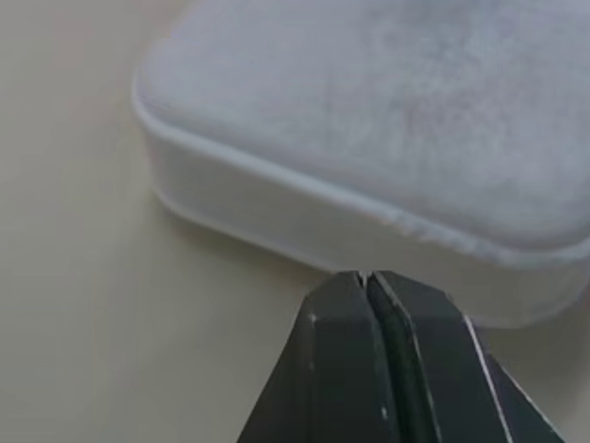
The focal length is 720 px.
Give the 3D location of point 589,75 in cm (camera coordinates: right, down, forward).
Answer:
(5.7, -2.8, 13.9)

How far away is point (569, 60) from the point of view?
141 mm

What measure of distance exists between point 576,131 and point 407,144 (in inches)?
1.24

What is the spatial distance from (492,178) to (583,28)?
0.156ft

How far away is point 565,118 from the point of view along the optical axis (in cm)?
13.2

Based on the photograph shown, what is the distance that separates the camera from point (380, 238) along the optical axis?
12.5cm

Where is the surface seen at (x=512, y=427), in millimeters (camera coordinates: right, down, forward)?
(19, 18, 62)

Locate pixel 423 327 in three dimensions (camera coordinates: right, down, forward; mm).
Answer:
(13, 11, 71)

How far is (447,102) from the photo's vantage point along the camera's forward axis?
13.3cm

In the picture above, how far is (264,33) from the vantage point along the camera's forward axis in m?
0.14

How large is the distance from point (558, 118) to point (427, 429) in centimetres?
8.8

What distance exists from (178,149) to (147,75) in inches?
0.66

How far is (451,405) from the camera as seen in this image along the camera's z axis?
0.06 meters

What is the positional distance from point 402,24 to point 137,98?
0.179 ft

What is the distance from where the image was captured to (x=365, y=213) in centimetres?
12.3

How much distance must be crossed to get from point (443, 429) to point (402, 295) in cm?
2.2

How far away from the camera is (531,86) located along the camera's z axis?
136mm

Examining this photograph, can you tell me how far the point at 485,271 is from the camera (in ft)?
0.40
